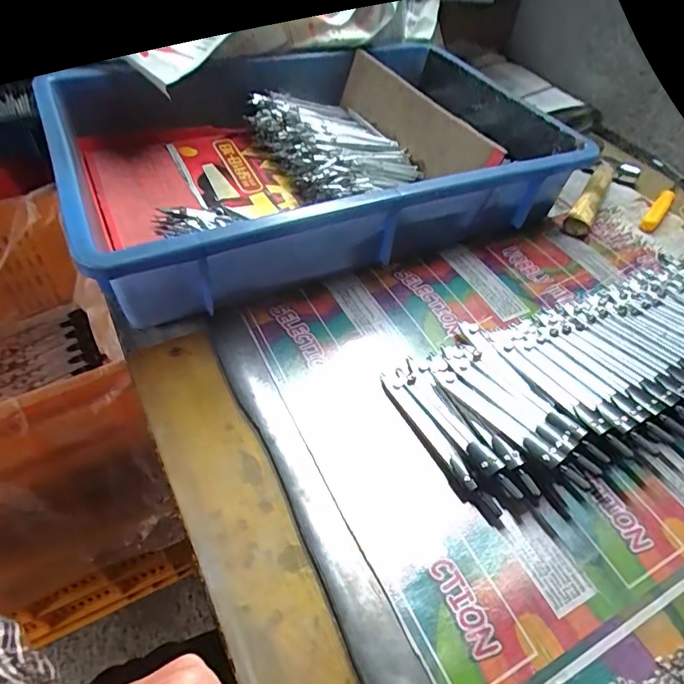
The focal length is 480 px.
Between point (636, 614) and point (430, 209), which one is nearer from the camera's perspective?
point (636, 614)

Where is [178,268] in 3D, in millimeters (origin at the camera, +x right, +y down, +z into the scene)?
(-103, -46, 302)

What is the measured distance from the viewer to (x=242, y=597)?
0.786ft

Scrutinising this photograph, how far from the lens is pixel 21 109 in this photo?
0.779 meters

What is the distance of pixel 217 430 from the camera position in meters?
0.299

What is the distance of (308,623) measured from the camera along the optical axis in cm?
23.4

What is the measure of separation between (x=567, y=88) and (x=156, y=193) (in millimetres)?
536

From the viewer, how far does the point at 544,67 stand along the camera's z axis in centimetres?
65.1

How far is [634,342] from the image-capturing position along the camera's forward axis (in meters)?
0.348

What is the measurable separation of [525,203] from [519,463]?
247mm

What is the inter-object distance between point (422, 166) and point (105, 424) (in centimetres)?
41.8

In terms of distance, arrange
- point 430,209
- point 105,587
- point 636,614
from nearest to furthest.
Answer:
1. point 636,614
2. point 430,209
3. point 105,587

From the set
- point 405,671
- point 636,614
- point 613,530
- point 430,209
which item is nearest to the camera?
point 405,671

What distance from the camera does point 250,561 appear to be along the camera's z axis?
25.3 centimetres

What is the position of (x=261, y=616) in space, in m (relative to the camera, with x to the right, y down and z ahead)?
(-0.040, 0.135, 0.236)

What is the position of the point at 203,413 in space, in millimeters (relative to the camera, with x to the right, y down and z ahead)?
(-88, 46, 307)

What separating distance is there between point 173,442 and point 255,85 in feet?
1.235

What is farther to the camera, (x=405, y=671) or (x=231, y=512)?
(x=231, y=512)

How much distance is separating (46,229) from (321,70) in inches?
16.75

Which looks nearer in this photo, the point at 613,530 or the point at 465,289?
the point at 613,530

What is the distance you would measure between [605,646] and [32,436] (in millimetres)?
504

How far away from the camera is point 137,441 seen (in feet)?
1.768

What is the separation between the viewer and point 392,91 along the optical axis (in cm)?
47.4
